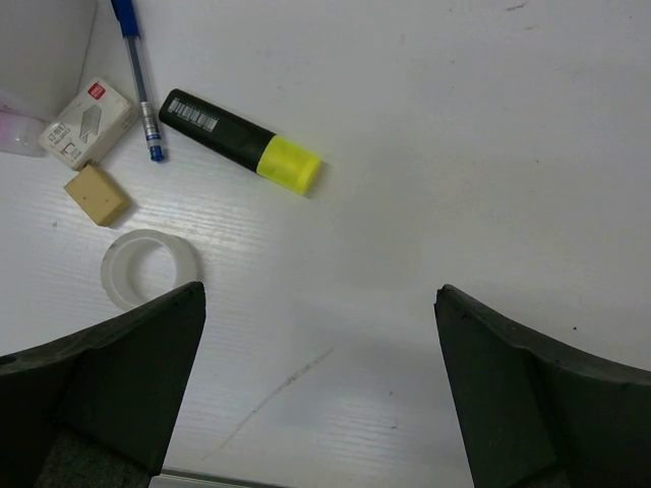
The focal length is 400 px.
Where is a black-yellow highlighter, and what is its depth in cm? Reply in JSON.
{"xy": [236, 137], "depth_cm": 24.4}
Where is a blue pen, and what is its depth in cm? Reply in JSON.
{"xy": [123, 15], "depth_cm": 25.6}
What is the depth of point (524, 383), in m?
0.080
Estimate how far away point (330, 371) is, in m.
0.250
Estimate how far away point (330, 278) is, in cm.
25.4
